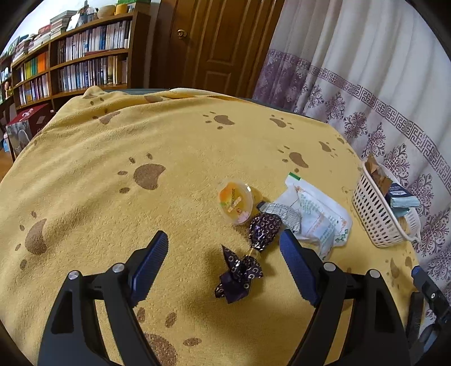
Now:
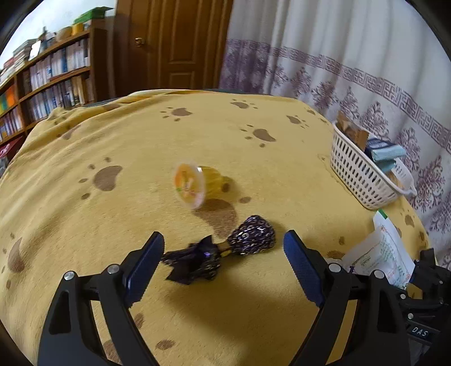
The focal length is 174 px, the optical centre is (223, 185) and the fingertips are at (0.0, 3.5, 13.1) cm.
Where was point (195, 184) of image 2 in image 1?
[242, 203]
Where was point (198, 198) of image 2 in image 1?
[243, 216]
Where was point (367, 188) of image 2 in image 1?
[380, 229]
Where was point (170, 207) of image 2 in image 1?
[212, 218]
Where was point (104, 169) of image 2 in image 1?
[146, 166]
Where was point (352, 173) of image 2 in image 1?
[369, 212]
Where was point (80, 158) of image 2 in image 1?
[118, 148]
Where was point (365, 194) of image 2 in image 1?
[376, 233]
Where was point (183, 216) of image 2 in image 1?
[224, 228]
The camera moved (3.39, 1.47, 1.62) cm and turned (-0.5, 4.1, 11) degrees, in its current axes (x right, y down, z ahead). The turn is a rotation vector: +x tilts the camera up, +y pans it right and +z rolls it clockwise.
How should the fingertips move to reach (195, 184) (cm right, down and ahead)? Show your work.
Match in image 1: (242, 203)
Lens distortion: small
Without the rotation = (242, 203) rotated by (0.5, -4.1, -11) degrees = (232, 199)
Disparity in x = 232 - 195 = 37 px
Pixels from centre = 232 - 223 = 9 px
Depth = (focal length * move right - pixels from centre * move ahead) / disparity = (174 * 3.39 - 9 * 1.62) / 37 = (589.86 - 14.58) / 37 = 575.28 / 37 = 15.5 cm
Right of the camera = (x - centre x) * depth / focal length = (195 - 223) * 15.5 / 174 = -2.5 cm
Down from the camera = (y - centre y) * depth / focal length = (184 - 185) * 15.5 / 174 = -0.1 cm
From the fingertips = (right, down, depth) - fingertips = (-2.5, -0.1, 15.5) - (0.0, 3.5, 13.1) = (-2.5, -3.6, 2.4) cm
If I closed now, would that point be between the fingertips? no
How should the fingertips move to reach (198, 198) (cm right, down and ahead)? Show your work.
Match in image 1: (243, 216)
Lens distortion: small
Without the rotation = (243, 216) rotated by (0.5, -4.1, -11) degrees = (236, 211)
Disparity in x = 236 - 198 = 38 px
Pixels from centre = 236 - 223 = 13 px
Depth = (focal length * move right - pixels from centre * move ahead) / disparity = (174 * 3.39 - 13 * 1.62) / 38 = (589.86 - 21.06) / 38 = 568.8 / 38 = 15.0 cm
Right of the camera = (x - centre x) * depth / focal length = (198 - 223) * 15.0 / 174 = -2.2 cm
Down from the camera = (y - centre y) * depth / focal length = (198 - 185) * 15.0 / 174 = 1.1 cm
From the fingertips = (right, down, depth) - fingertips = (-2.2, 1.1, 15.0) - (0.0, 3.5, 13.1) = (-2.2, -2.4, 1.9) cm
If I closed now, would that point be between the fingertips? no
